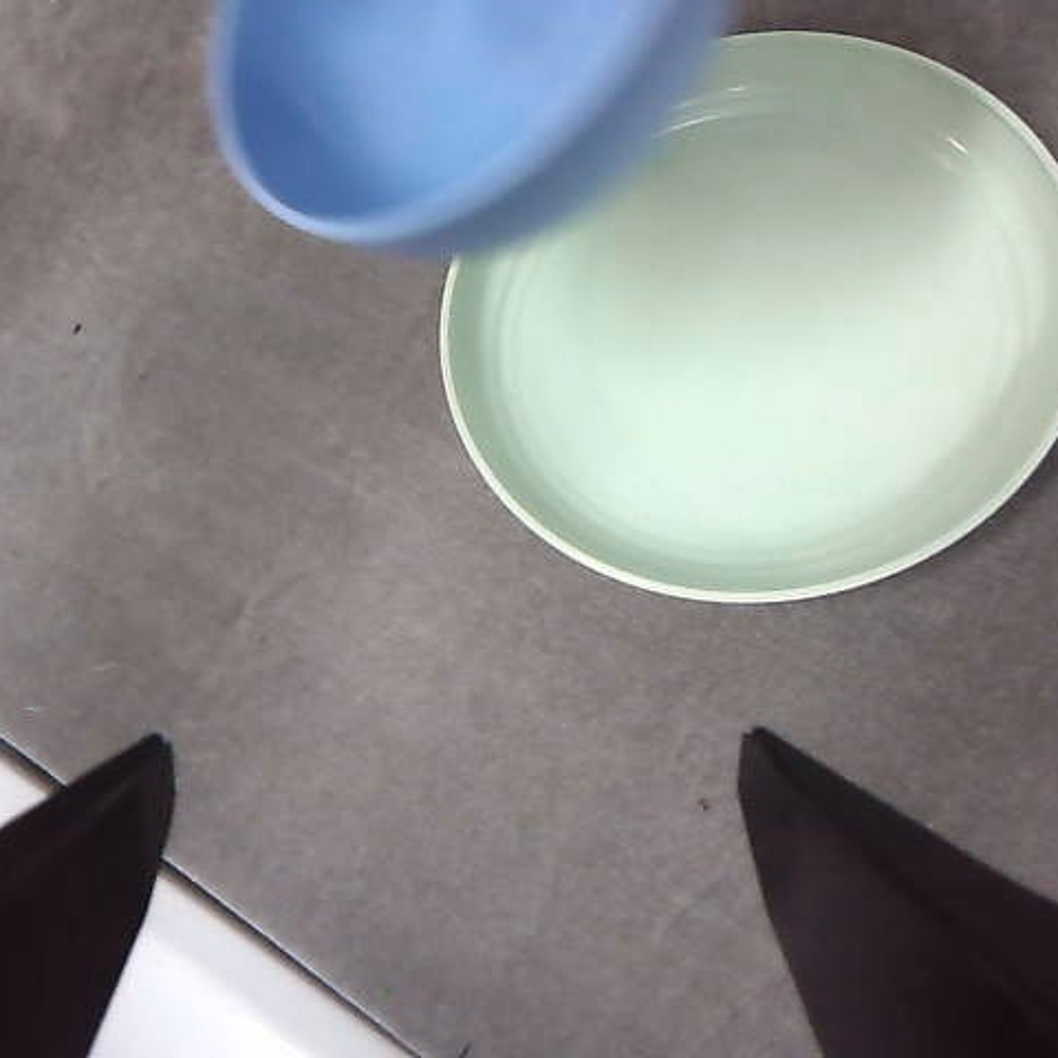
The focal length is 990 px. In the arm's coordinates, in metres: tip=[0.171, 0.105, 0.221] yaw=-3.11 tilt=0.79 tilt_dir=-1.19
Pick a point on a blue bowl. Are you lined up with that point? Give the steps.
Blue bowl: at (411, 126)
Spot straight below the gripper: (663, 850)
Gap right in the picture: about -0.053 m
Gap up in the picture: about 0.210 m
Picture right, in the arm's axes = (cos(yaw), sin(yaw)) = (cos(-3.11), sin(-3.11)) = (-1.000, -0.032)
Picture up, in the arm's axes = (-sin(yaw), cos(yaw)) = (0.032, -1.000)
Move = gap right * picture right + gap up * picture up = -0.053 * (-1.000, -0.032) + 0.210 * (0.032, -1.000) = (0.060, -0.208) m
Target = tip + move = (0.171, 0.105) + (0.060, -0.208) = (0.231, -0.103) m
Length of the move = sqrt(0.060^2 + (-0.208)^2) = 0.216 m
Lined up (within 0.02 m)? 0.216 >= 0.02, so no
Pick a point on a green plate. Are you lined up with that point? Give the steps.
Green plate: at (754, 384)
Spot straight below the gripper: (663, 850)
Gap right in the picture: about 0.040 m
Gap up in the picture: about 0.150 m
Picture right, in the arm's axes = (cos(yaw), sin(yaw)) = (cos(-3.11), sin(-3.11)) = (-1.000, -0.032)
Picture up, in the arm's axes = (-sin(yaw), cos(yaw)) = (0.032, -1.000)
Move = gap right * picture right + gap up * picture up = 0.040 * (-1.000, -0.032) + 0.150 * (0.032, -1.000) = (-0.035, -0.151) m
Target = tip + move = (0.171, 0.105) + (-0.035, -0.151) = (0.136, -0.046) m
Length of the move = sqrt((-0.035)^2 + (-0.151)^2) = 0.155 m
Lined up (within 0.02 m)? 0.155 >= 0.02, so no
